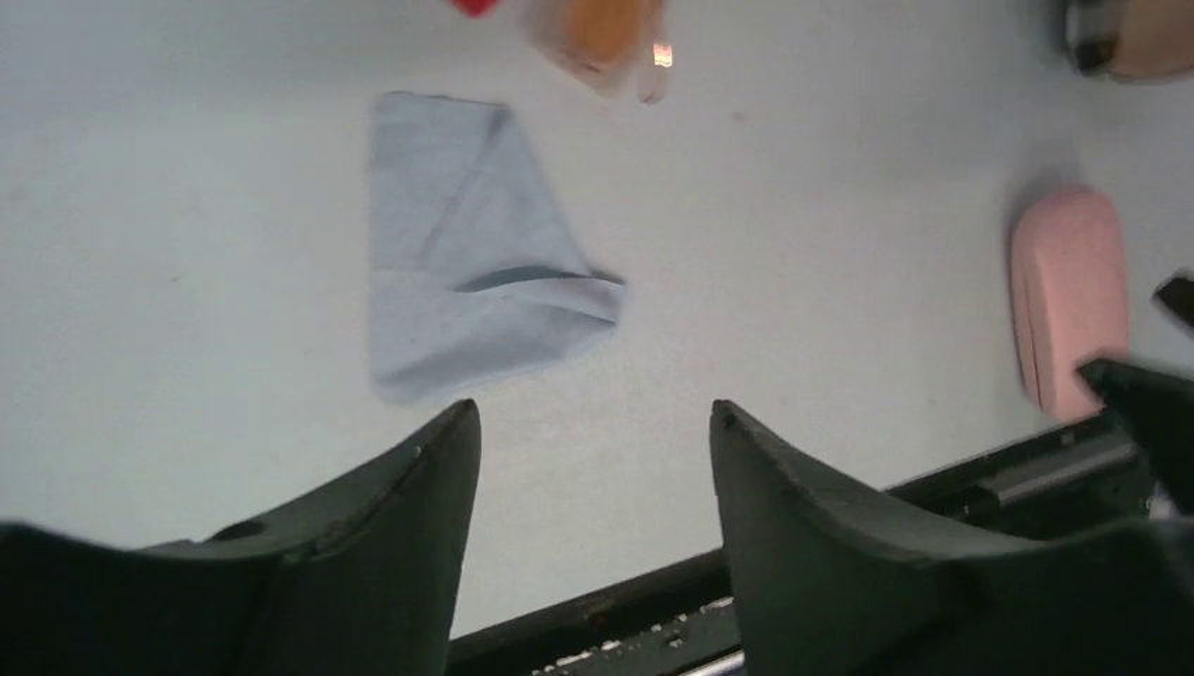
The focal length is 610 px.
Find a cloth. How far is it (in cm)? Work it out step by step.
Location: (490, 302)
Edge pixels: (496, 376), (499, 105)
Apparent span = sqrt((499 - 496)^2 + (376 - 105)^2) = 271 px
True span ≈ 12.3 cm
Depth = focal length * true span / apparent span = 610 * 12.3 / 271 = 27.7 cm
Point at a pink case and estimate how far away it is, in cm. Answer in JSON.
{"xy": [1067, 240], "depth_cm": 35.6}
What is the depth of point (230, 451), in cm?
26.3
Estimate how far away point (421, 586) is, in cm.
9.7
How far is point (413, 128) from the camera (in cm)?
25.0
